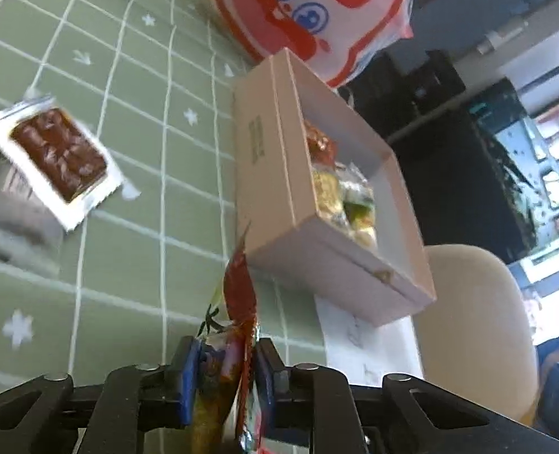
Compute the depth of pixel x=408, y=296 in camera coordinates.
36.3 centimeters
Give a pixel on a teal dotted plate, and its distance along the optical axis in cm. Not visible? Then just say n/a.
n/a
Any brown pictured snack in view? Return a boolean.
true
